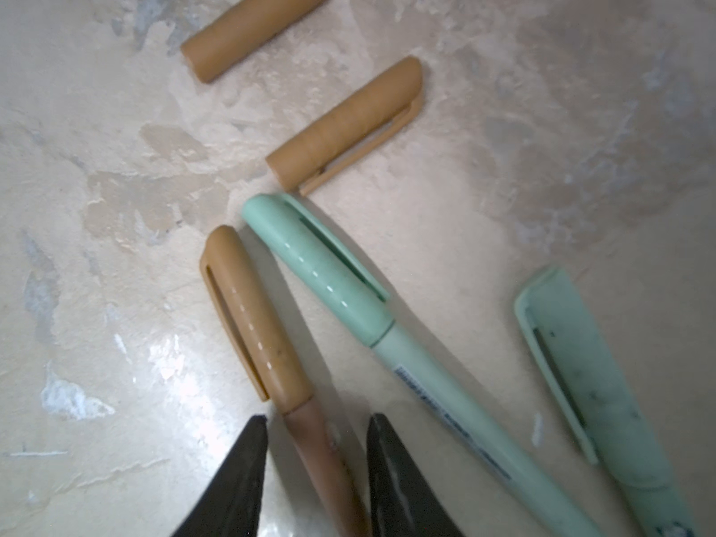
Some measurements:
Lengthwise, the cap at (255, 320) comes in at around six centimetres.
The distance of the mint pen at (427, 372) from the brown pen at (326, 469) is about four centimetres.
